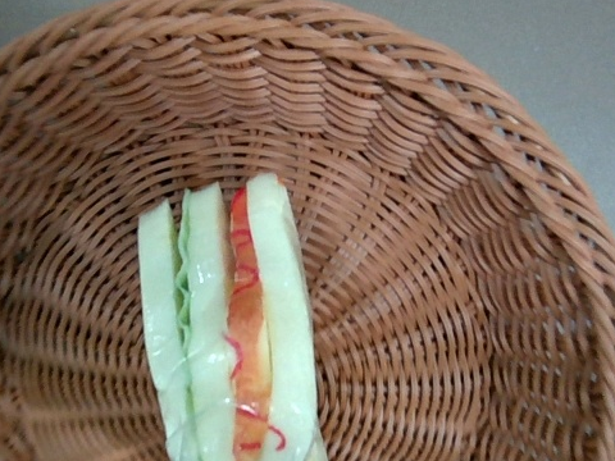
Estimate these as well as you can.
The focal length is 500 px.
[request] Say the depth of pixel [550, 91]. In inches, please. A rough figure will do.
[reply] It's 8 in away.
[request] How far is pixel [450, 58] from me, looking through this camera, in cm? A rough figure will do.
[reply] Roughly 15 cm from the viewpoint.
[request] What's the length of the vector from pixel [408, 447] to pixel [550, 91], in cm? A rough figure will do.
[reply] I get 16 cm.
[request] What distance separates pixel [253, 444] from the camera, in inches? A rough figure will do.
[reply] It's about 5 in away.
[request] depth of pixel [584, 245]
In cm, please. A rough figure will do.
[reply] The depth is 16 cm.
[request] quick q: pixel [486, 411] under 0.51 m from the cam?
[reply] yep
